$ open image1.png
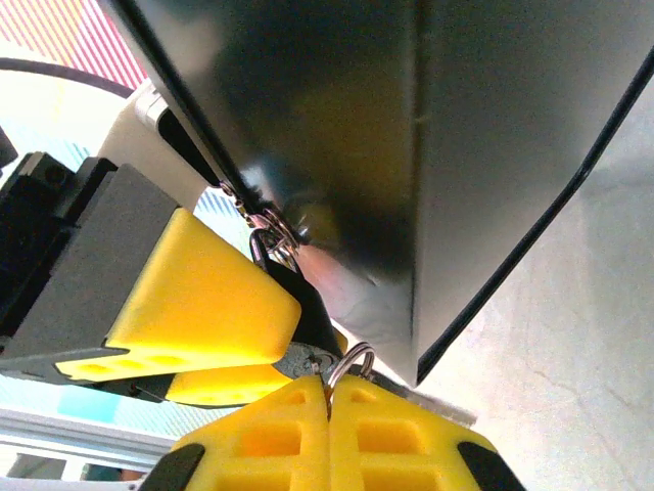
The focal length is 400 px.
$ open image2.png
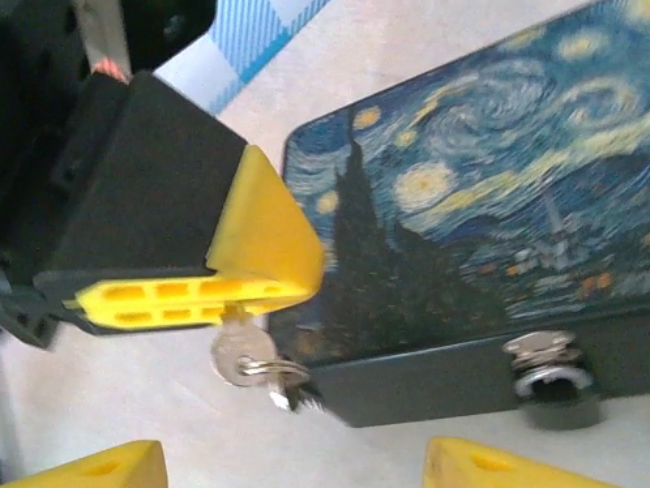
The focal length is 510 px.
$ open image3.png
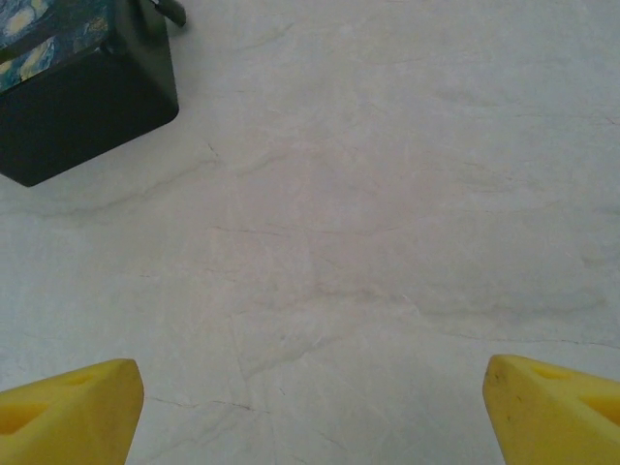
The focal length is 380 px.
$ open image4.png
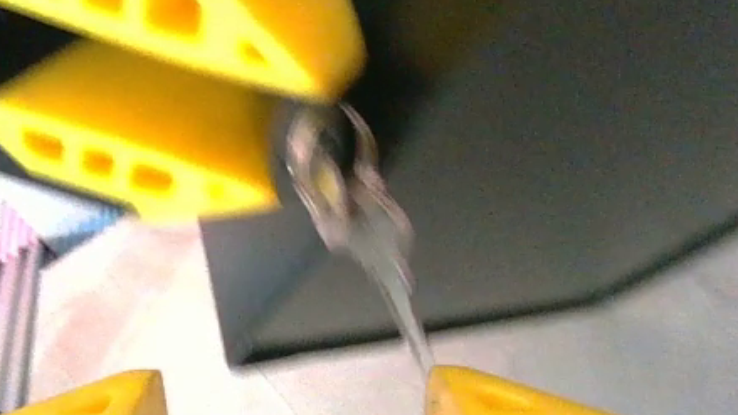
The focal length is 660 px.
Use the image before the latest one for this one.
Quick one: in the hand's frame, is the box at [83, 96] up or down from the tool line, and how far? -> Offset is 3.9 cm up.
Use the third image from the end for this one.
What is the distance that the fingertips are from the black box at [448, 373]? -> 14.7 cm away.
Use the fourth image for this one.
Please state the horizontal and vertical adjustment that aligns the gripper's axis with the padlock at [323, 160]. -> 0.6 cm right and 1.9 cm up.
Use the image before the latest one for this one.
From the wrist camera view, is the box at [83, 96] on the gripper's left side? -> Yes.
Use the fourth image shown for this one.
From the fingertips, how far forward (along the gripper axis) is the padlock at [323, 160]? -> Estimated 3.8 cm.
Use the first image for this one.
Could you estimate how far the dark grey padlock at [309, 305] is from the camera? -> Depth: 10.6 cm.
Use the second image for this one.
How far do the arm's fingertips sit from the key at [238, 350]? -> 4.4 cm in a straight line.
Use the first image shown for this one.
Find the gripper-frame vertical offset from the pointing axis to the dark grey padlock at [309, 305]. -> 1.2 cm up in the wrist view.
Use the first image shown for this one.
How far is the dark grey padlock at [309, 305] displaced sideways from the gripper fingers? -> It comes to 0.5 cm left.
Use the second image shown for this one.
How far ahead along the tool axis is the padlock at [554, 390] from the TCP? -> Approx. 10.3 cm.
